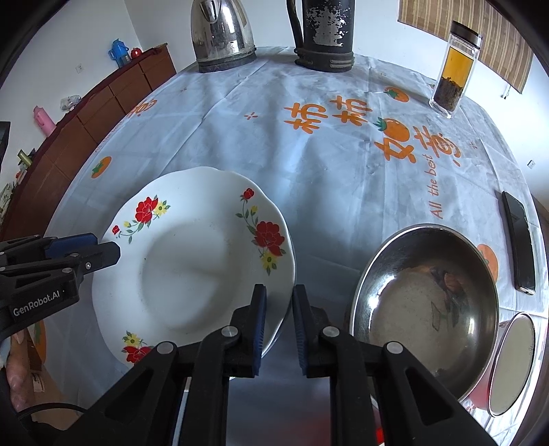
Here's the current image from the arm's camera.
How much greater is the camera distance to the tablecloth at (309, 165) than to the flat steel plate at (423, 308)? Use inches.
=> Depth difference is 3.7 inches.
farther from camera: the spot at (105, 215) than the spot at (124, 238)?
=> Yes
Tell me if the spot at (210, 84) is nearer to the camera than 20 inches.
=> Yes
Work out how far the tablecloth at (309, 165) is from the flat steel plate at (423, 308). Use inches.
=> The distance is about 7.1 inches.
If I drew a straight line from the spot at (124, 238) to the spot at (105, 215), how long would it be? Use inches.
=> 4.6 inches
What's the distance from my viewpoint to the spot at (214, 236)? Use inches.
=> 6.7 inches.
